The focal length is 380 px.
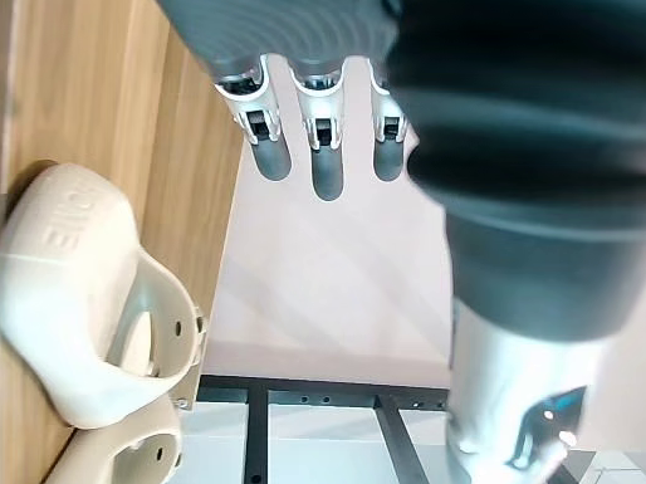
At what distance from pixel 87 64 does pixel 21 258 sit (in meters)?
0.110

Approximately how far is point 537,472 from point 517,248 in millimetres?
56

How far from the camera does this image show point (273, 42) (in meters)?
0.077

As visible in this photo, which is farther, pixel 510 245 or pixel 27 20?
pixel 27 20

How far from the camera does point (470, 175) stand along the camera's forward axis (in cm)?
5.7

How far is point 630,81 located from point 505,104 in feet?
0.046

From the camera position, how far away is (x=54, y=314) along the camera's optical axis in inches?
6.14

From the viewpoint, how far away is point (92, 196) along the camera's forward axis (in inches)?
7.00

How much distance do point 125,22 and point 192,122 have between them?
0.117m

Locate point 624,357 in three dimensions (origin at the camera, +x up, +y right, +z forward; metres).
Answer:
(-0.213, 0.553, 0.652)

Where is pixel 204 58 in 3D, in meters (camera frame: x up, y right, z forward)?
(0.042, -0.027, 0.089)

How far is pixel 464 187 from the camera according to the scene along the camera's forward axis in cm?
5.8

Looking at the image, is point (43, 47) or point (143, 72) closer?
point (43, 47)

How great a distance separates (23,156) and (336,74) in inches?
5.35

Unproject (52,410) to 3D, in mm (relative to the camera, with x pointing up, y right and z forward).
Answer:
(-95, -152, 224)

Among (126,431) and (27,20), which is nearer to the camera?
(27,20)

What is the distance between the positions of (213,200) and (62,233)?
216 mm

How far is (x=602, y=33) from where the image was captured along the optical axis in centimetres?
4.2

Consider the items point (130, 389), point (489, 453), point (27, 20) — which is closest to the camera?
point (489, 453)

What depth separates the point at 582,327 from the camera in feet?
0.190

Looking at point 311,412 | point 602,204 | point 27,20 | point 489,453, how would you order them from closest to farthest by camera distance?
point 602,204
point 489,453
point 27,20
point 311,412

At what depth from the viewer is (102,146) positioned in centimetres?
23.8

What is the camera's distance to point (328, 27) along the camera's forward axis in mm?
68
